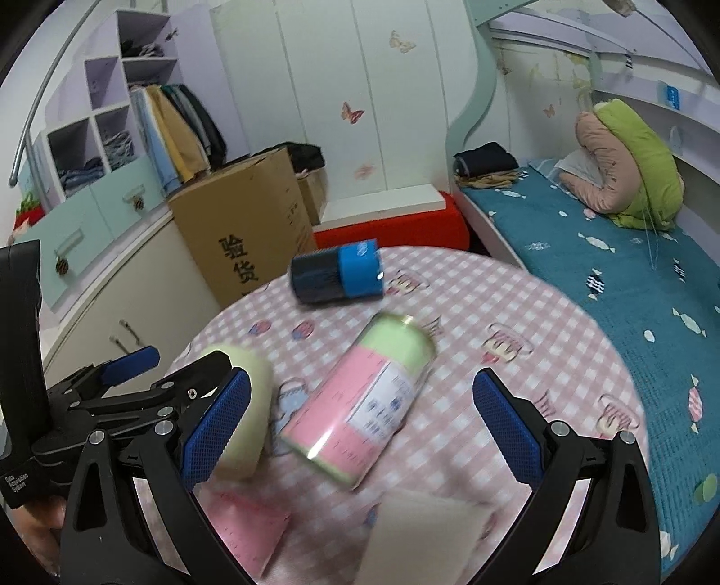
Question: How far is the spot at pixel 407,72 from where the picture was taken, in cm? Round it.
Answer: Approx. 111 cm

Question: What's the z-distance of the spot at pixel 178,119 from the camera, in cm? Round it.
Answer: Approx. 88 cm

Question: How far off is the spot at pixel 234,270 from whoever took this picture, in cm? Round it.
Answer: Approx. 105 cm

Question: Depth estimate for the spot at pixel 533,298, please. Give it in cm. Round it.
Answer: Approx. 28 cm

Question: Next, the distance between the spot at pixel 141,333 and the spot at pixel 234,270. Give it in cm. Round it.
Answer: Approx. 46 cm

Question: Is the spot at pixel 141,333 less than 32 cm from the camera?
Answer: No

